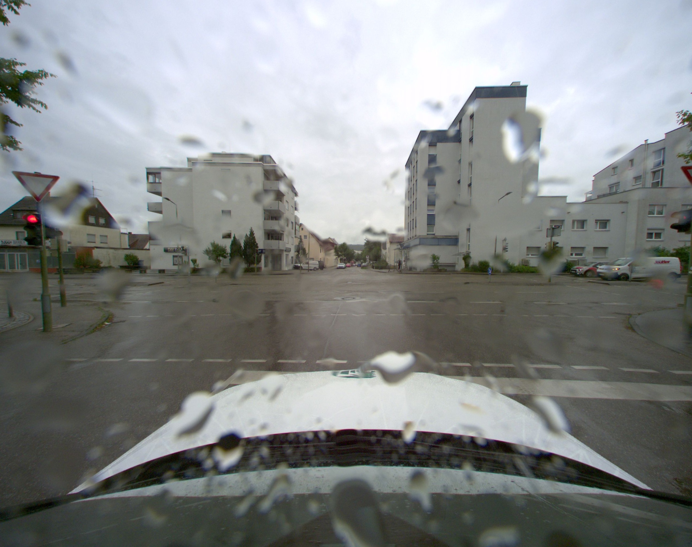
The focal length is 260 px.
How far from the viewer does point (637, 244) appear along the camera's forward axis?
30.1 metres

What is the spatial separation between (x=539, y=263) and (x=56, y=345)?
39680 mm

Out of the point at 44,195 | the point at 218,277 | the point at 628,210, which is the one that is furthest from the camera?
the point at 628,210

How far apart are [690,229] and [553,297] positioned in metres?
33.3

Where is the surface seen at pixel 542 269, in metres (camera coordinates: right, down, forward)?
(21.33, -0.33, 28.83)

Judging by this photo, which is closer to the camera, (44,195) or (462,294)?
(44,195)

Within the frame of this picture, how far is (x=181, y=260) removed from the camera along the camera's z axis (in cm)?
3560

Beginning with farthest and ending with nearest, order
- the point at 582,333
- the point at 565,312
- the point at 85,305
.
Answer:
the point at 85,305, the point at 565,312, the point at 582,333

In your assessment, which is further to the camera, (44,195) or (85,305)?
(85,305)

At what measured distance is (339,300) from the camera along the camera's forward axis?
13.1 m

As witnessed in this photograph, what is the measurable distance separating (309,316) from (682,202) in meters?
45.3

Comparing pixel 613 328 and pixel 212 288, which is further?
pixel 212 288

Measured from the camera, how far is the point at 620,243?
31.3 meters

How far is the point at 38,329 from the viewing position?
7257 mm

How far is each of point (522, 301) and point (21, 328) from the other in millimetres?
18275

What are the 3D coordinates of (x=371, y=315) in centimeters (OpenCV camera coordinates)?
(73, 149, 907)

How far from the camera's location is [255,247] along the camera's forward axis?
34190 mm

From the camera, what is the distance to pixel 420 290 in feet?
53.4

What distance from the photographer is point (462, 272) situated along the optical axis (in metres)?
30.7

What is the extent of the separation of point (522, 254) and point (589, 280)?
11.8m

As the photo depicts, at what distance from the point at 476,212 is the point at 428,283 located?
16614mm

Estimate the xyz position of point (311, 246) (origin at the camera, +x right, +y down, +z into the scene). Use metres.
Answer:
(-10.06, -6.39, 66.37)

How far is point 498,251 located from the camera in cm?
3164
